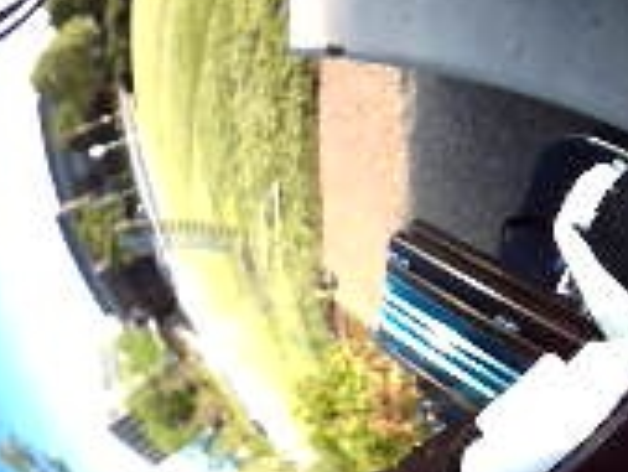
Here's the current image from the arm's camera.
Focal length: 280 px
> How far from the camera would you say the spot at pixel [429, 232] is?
24.4 cm
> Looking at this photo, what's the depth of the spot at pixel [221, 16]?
188.2 cm
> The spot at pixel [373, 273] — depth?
153.2 cm
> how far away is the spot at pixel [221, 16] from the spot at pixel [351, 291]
227.0 cm
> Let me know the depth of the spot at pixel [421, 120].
91.8 cm
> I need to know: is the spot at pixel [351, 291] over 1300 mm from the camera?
yes
